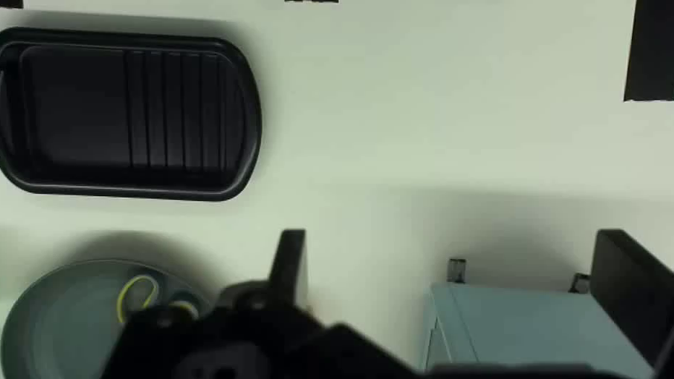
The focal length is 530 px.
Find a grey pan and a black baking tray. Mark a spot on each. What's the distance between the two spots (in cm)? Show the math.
Grey pan: pixel (61, 334), depth ~ 57.5 cm
Black baking tray: pixel (121, 111), depth ~ 51.2 cm
Gap in the image plane ~ 25.1 cm
Depth gap = 57.5 - 51.2 = 6.3 cm
Total distance = sqrt(gap in the image plane**2 + depth gap**2) = sqrt(25.1**2 + 6.3**2) = 25.9 cm
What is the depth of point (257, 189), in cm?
53.4
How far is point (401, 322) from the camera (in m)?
0.574
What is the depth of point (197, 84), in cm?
50.3
